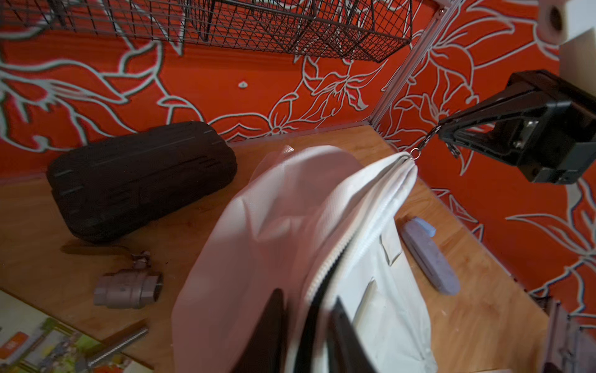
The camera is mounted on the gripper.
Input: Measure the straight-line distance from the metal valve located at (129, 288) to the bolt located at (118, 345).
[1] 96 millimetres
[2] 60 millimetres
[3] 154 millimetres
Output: 2
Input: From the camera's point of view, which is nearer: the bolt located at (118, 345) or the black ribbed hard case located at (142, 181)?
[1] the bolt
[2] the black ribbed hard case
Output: 1
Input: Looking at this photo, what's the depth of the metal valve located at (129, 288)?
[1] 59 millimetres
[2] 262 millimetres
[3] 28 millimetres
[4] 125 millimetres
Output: 2
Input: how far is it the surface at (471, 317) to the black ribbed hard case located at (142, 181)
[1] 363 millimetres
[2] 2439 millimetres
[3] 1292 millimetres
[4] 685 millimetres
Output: 4
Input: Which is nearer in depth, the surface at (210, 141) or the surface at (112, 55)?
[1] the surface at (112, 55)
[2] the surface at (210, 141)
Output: 1
